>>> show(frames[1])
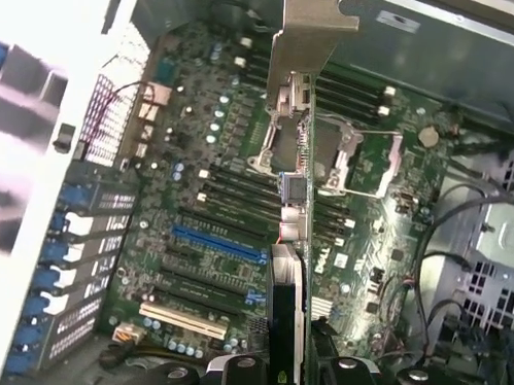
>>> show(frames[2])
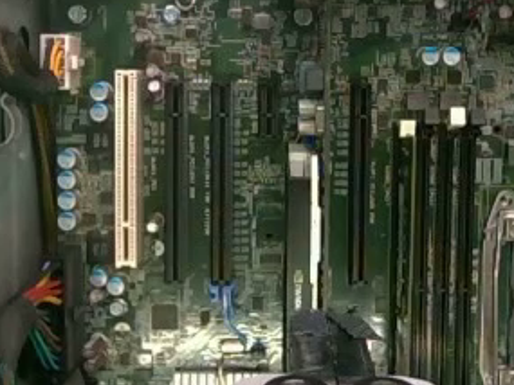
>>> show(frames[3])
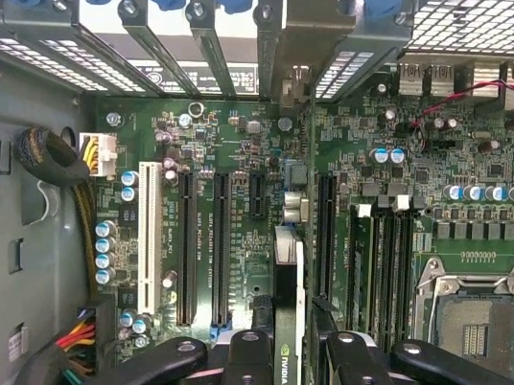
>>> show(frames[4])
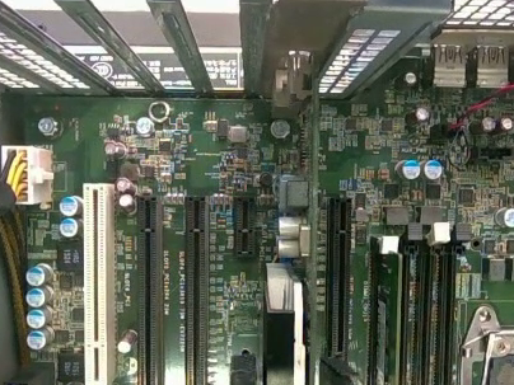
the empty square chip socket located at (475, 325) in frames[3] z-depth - 22 centimetres.
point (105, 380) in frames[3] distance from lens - 9 centimetres.
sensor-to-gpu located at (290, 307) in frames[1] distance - 13 centimetres.
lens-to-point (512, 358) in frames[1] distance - 31 centimetres.
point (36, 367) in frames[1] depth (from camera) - 29 centimetres.
